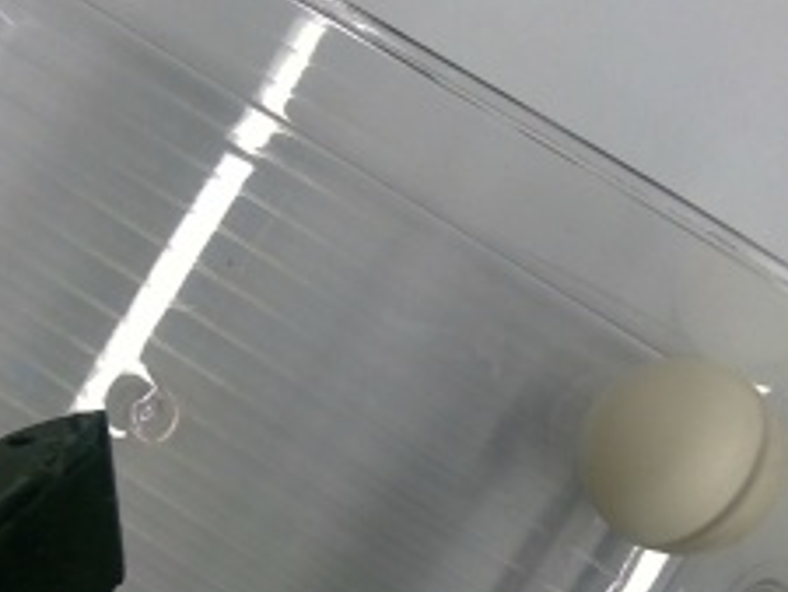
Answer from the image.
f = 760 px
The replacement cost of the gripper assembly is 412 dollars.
0.7 inches: is the ball @ 677,453 wider than that? Write 1 for yes and 0 for no. 1
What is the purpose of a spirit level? A spirit level is used to check whether a surface is horizontal or vertical.
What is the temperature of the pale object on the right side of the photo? The temperature of that object cannot be determined from the photo.
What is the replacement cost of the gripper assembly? The replacement cost of the gripper assembly is 412 dollars.
depth of the ball @ 677,453
Use inches. Round it. 5
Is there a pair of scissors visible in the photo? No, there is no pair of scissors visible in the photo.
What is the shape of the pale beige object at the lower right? Round, like a ball.
